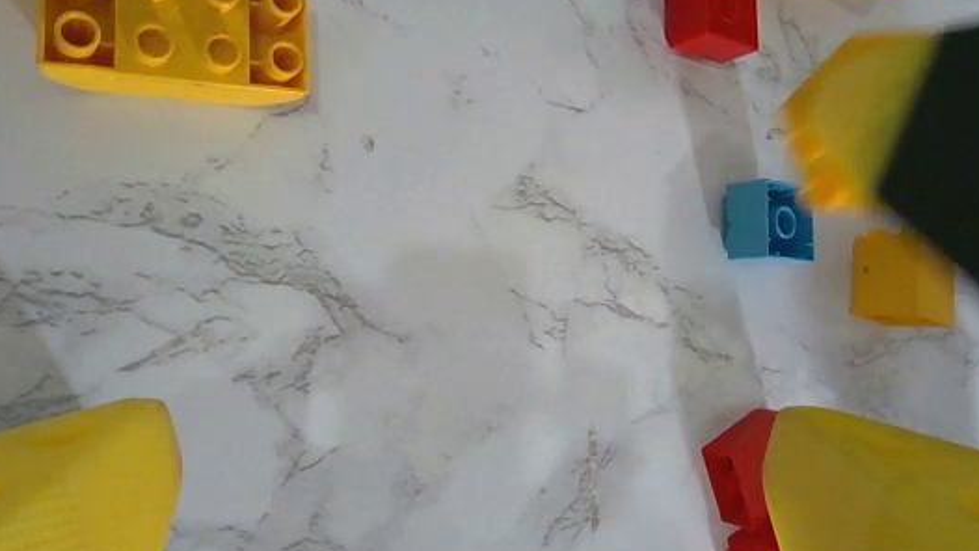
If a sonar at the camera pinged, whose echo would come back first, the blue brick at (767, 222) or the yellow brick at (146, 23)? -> The yellow brick.
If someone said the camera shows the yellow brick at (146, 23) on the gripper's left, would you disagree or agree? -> Agree.
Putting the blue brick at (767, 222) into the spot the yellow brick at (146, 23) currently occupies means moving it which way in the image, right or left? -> Left.
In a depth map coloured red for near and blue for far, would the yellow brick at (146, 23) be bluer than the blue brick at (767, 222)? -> No.
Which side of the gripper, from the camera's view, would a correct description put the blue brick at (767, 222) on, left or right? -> Right.
